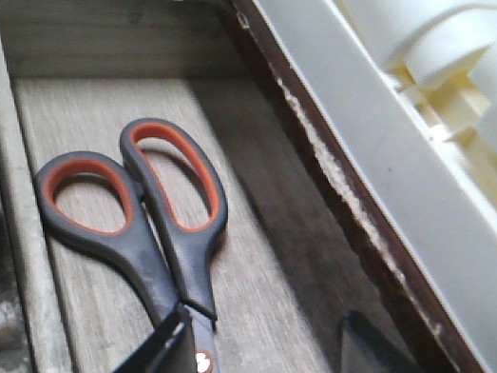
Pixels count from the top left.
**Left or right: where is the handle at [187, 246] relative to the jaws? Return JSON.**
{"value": "left"}

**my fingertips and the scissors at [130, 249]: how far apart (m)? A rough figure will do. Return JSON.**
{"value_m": 0.10}

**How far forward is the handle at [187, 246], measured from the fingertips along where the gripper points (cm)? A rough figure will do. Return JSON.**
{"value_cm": 9}

